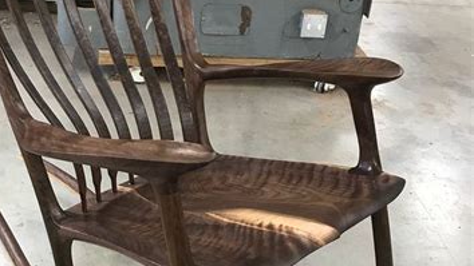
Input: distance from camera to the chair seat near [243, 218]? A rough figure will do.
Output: I'd estimate 1.7 meters.
